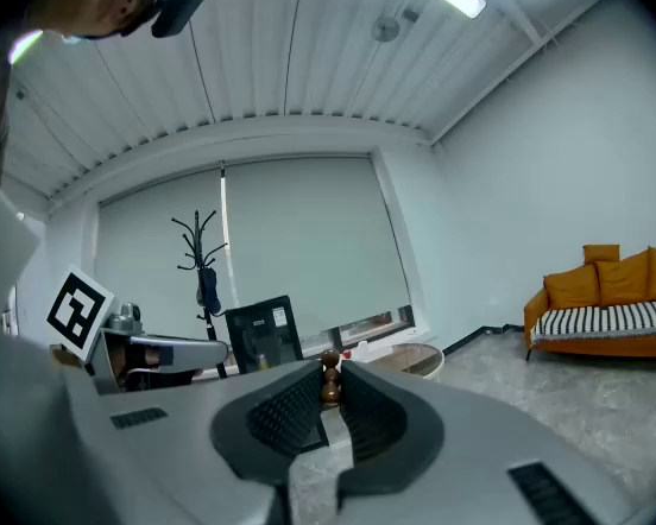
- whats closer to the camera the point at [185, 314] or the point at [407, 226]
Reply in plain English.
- Looks like the point at [185, 314].
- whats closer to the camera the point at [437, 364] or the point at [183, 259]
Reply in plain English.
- Looks like the point at [437, 364].
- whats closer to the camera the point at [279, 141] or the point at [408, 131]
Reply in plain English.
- Looks like the point at [279, 141].
